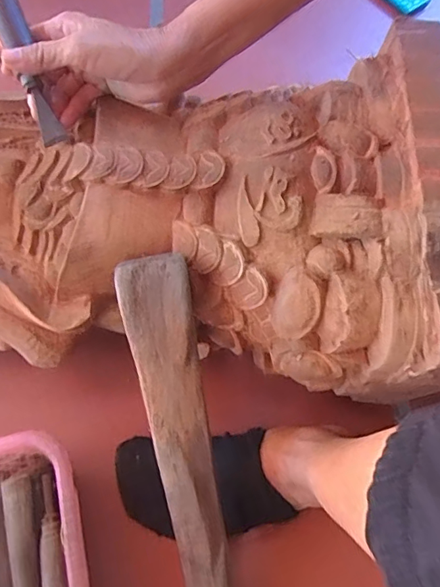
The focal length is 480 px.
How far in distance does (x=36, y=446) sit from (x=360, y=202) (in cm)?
31.5

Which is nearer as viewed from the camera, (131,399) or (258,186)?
(258,186)

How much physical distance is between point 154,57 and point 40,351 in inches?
9.82

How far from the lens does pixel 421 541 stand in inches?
7.10

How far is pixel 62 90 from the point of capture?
383 millimetres

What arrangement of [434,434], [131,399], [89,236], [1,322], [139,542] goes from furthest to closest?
[131,399] > [139,542] > [1,322] > [89,236] > [434,434]

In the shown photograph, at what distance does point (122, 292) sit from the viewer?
0.34m

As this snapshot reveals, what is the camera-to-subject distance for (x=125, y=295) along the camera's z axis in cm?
33.6

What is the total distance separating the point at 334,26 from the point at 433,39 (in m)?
0.31

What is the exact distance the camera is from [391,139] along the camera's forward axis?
0.38 meters

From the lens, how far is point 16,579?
1.249ft

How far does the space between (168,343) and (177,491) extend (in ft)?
0.37

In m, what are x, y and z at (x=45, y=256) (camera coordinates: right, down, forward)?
(-0.141, -0.030, 0.382)

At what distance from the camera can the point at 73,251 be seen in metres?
0.35

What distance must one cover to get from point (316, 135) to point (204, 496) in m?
0.29

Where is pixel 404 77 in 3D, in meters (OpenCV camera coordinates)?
(0.147, -0.174, 0.381)

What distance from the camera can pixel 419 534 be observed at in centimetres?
18.2

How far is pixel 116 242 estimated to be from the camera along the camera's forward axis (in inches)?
14.02

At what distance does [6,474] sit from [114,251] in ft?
0.73

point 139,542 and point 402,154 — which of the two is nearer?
point 402,154

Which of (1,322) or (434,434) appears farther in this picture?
(1,322)

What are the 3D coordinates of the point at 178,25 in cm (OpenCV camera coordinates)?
(-3.1, -20.2, 34.4)

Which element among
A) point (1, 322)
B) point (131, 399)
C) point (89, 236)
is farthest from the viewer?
point (131, 399)
